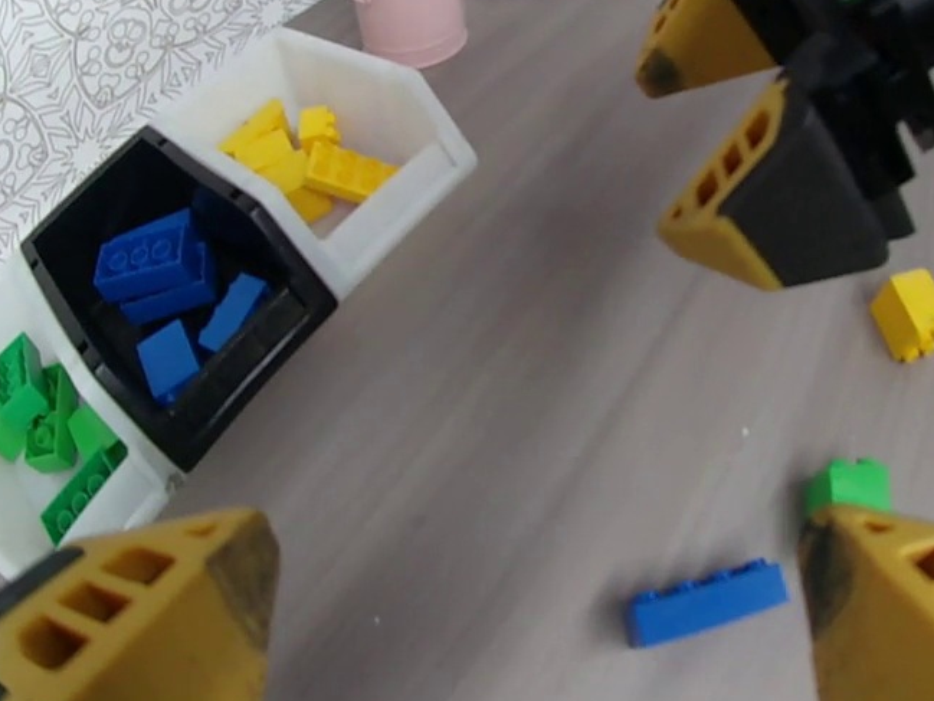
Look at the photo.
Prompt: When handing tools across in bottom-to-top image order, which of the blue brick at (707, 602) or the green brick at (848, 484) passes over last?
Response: the green brick

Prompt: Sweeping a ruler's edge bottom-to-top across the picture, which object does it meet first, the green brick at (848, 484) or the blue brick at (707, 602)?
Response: the blue brick

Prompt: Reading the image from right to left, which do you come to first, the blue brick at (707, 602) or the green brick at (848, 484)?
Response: the green brick

